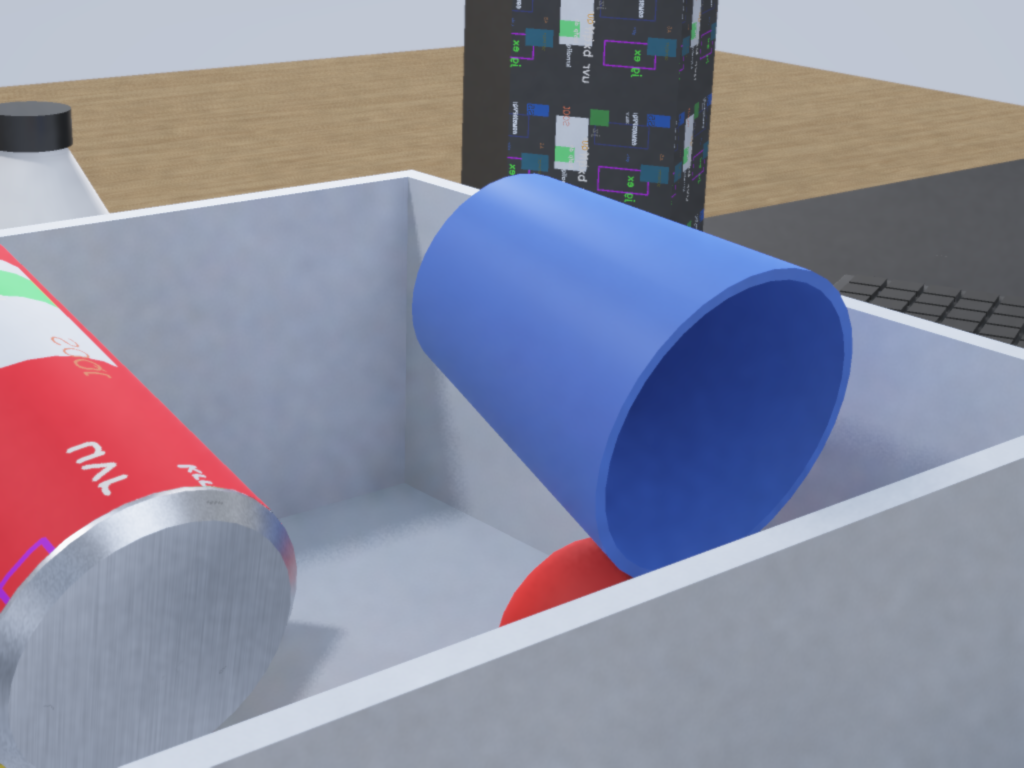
- the cup @ (588, 333)–the surface at (319, 596) distance (millimetres): 198
- closer to camera (the cup @ (588, 333) vs the surface at (174, 508)): surface at (174, 508)
- camera-to-surface at (8, 217) distance (millimetres): 616
- Euclidean distance the surface at (268, 342) to the surface at (8, 217) (millimetres): 107
- the surface at (268, 342) distance to camera (millimetres): 595
